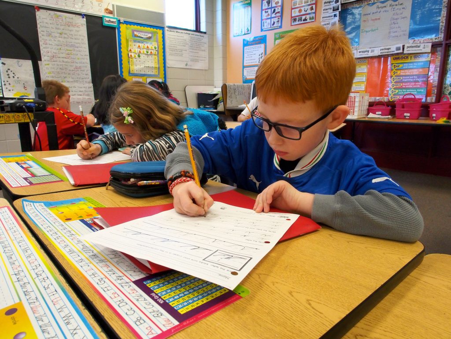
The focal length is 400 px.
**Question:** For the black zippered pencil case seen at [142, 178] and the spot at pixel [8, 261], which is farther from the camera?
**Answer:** black zippered pencil case seen at [142, 178]

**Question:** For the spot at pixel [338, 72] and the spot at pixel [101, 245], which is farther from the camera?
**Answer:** spot at pixel [338, 72]

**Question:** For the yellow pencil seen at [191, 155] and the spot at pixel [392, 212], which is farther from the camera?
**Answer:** yellow pencil seen at [191, 155]

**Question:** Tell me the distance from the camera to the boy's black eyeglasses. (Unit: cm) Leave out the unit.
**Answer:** 65.2

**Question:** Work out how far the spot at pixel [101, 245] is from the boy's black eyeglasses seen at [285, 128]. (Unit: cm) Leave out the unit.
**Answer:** 33.2

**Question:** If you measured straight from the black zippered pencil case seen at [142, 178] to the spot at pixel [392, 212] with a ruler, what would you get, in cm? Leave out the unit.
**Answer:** 42.7

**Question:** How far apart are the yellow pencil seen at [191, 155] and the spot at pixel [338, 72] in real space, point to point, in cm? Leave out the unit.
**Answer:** 27.4

